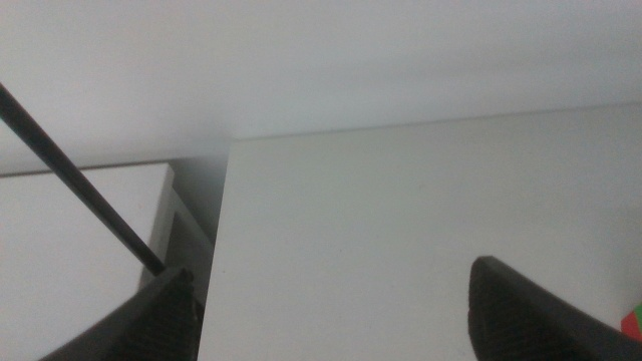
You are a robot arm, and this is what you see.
The gap between the jaw tips and the dark rod located at (75, 174) is about 37 cm.
